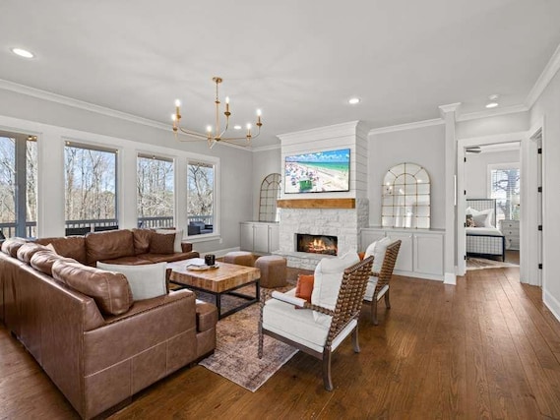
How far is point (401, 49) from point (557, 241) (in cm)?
280

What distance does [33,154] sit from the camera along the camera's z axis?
13.8 feet

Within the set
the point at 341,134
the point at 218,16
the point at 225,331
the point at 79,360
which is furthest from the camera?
the point at 341,134

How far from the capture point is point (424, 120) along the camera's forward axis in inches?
206

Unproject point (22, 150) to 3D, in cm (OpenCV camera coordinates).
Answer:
(-372, -87, 412)

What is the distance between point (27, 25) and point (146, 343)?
9.76ft

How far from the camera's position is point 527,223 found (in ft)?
14.8

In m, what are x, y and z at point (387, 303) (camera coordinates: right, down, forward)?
(1.37, 1.19, 3.56)

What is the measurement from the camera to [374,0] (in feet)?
7.19

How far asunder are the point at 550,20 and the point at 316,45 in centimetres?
205

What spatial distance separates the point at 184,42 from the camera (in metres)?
2.79

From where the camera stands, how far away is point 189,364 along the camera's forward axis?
226 cm

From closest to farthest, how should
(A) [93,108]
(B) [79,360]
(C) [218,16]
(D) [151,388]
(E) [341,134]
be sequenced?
1. (B) [79,360]
2. (D) [151,388]
3. (C) [218,16]
4. (A) [93,108]
5. (E) [341,134]

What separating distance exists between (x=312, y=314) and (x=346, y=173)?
3812mm

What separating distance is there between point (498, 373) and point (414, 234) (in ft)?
9.92

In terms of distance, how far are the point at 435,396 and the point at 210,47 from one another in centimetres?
357

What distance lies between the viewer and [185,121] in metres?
5.47

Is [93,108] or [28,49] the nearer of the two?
[28,49]

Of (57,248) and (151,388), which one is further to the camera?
(57,248)

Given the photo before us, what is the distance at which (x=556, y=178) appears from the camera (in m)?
3.20

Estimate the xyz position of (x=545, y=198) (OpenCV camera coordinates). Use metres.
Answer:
(3.41, -0.15, 3.56)

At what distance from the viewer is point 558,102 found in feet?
10.3

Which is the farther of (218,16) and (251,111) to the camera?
(251,111)
